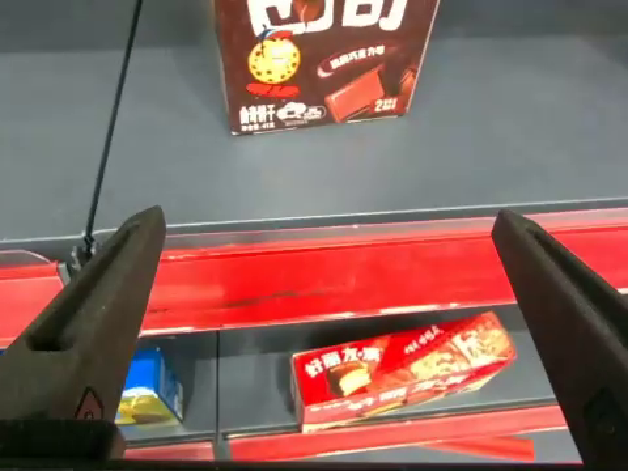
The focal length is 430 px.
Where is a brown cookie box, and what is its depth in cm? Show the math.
Position in the image: (323, 59)
Endpoints: (221, 68), (419, 68)
Apparent size = 419 − 221 = 198 px
True size ≈ 9.2 cm
Distance = focal length × true size / apparent size = 430 × 9.2 / 198 = 20.0 cm
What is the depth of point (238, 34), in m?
0.169
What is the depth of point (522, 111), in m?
0.228
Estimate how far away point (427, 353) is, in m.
0.468
